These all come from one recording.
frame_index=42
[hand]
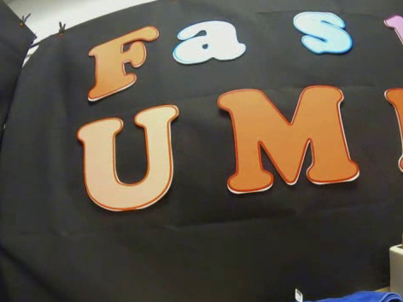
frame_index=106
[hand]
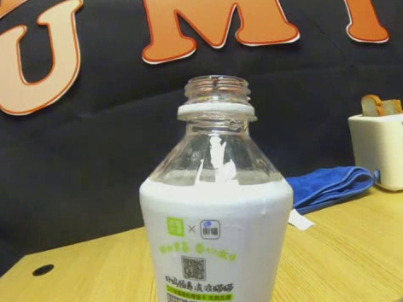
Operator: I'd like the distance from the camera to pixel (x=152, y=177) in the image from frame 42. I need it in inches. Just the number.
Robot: 26.2
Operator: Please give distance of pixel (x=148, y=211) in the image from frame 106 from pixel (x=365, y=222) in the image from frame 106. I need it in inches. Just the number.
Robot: 13.9
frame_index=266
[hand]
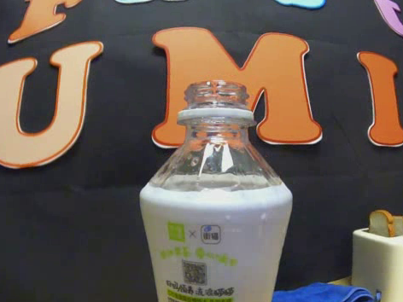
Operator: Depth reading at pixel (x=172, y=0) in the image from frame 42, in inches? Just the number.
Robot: 38.4
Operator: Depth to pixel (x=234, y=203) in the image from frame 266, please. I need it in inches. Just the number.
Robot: 3.1
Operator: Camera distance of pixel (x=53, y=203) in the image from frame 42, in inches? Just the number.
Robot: 26.9
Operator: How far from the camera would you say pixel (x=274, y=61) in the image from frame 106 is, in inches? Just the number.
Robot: 21.1
